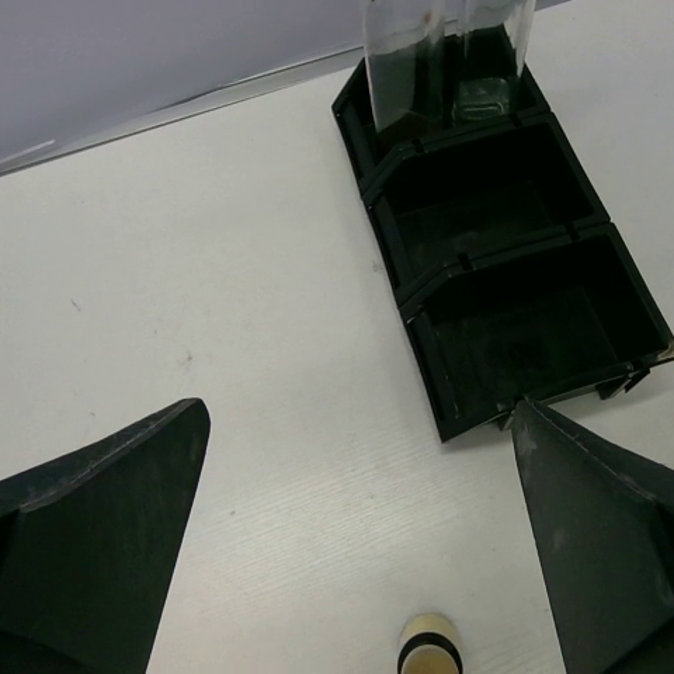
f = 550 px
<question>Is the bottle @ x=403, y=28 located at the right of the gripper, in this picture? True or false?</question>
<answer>true</answer>
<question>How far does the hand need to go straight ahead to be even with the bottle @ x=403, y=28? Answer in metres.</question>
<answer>Roughly 0.349 m.</answer>
